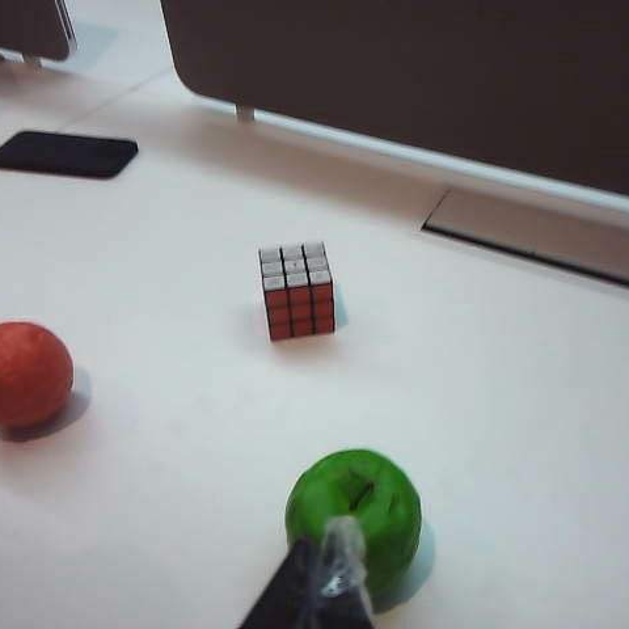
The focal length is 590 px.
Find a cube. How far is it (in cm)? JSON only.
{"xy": [295, 271], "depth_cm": 50.2}
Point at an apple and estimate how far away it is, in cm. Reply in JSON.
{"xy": [359, 484], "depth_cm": 34.7}
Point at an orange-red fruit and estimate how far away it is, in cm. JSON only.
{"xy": [16, 367], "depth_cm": 41.2}
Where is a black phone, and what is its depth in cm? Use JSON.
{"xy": [36, 151], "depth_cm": 73.3}
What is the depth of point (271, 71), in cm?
75.4
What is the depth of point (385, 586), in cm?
33.3
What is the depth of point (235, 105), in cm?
86.4
